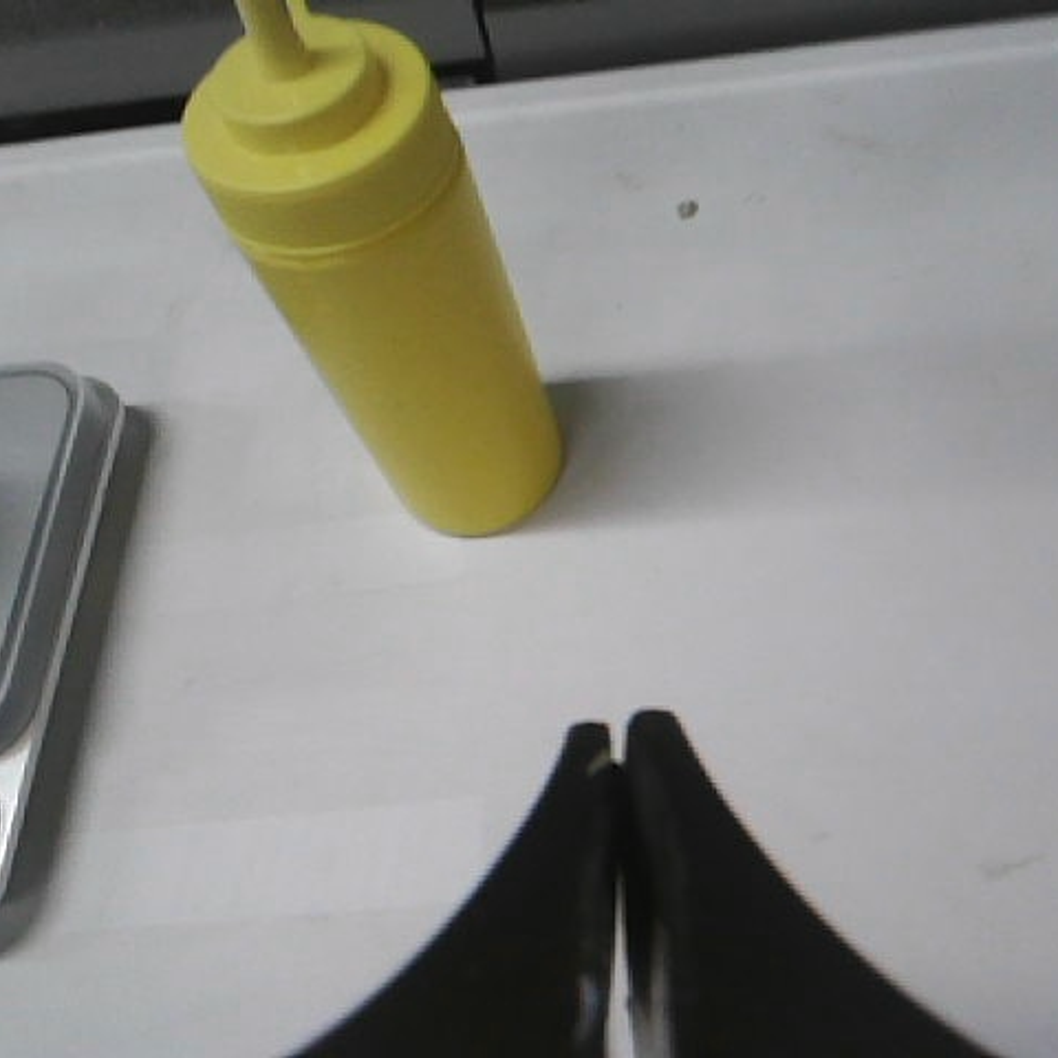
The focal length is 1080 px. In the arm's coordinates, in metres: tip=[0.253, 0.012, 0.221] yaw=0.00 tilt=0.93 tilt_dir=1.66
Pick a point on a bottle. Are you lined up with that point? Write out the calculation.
Bottle: pixel (327, 155)
Where the gripper would land, going straight down: (747, 1034)
Gap right in the picture ≈ -0.071 m
Gap up in the picture ≈ 0.159 m
Picture right, in the arm's axes = (cos(yaw), sin(yaw)) = (cos(0.00), sin(0.00)) = (1.000, 0.000)
Picture up, in the arm's axes = (-sin(yaw), cos(yaw)) = (0.000, 1.000)
Move = gap right * picture right + gap up * picture up = -0.071 * (1.000, 0.000) + 0.159 * (0.000, 1.000) = (-0.071, 0.159) m
Target = tip + move = (0.253, 0.012) + (-0.071, 0.159) = (0.182, 0.171) m
Distance to move = sqrt((-0.071)^2 + 0.159^2) = 0.174 m
Lined up (within 0.02 m)? 0.174 >= 0.02, so no
